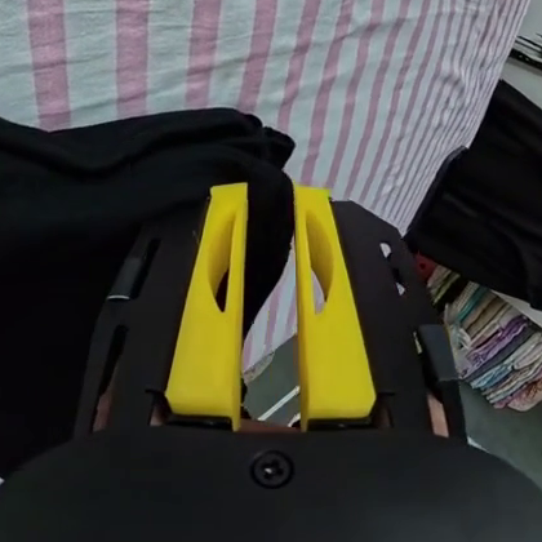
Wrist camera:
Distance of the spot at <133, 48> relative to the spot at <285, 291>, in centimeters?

Just about 32.9 cm.

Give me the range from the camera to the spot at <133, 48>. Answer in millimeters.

I'd estimate 137 mm.

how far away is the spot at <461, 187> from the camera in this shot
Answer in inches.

It's roughly 48.7 in from the lens.

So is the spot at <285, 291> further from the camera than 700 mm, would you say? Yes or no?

no

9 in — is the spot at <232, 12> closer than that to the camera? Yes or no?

yes

